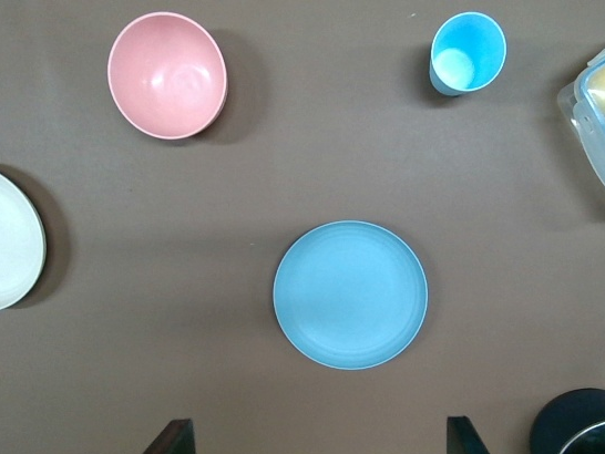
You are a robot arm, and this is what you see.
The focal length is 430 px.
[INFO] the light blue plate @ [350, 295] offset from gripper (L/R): Right by 15 mm.
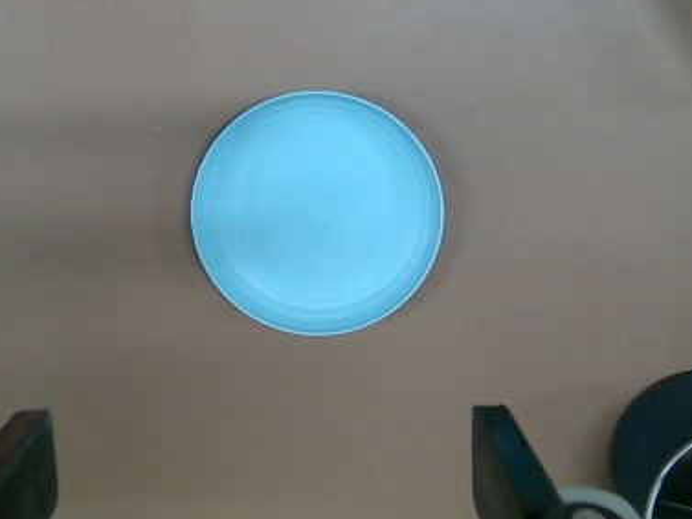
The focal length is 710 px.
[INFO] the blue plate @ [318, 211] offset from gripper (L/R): Right by 19 mm.
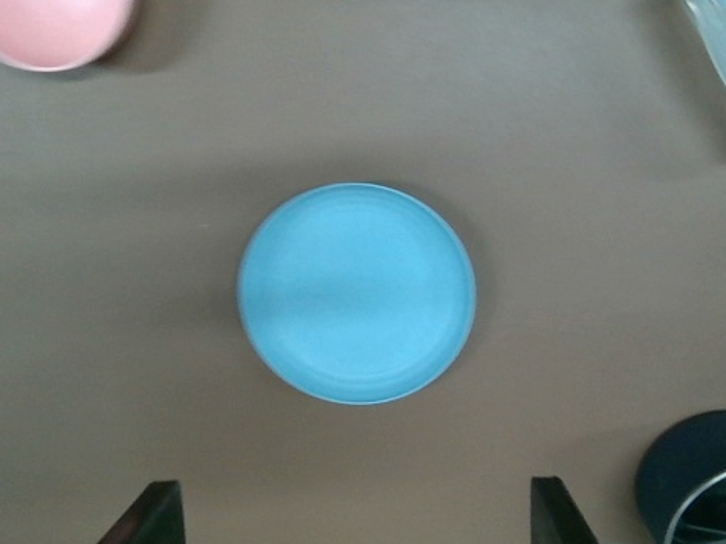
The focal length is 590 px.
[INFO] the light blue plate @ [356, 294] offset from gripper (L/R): Left by 22 mm.
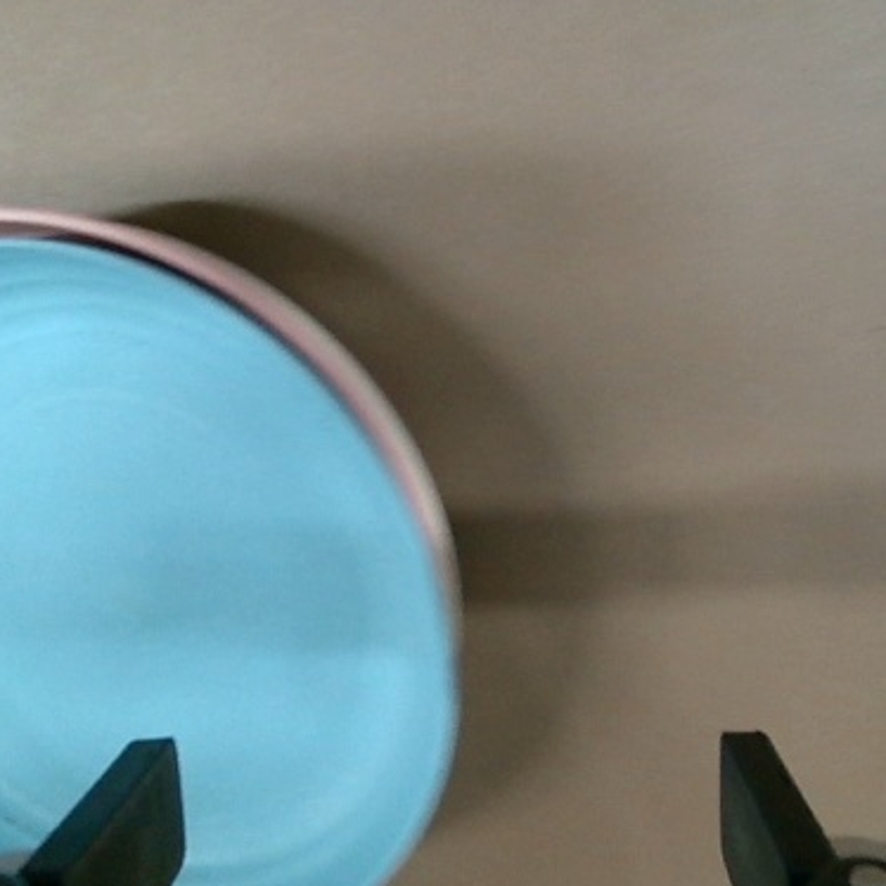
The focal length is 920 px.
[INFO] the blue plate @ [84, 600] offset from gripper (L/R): Left by 104 mm.
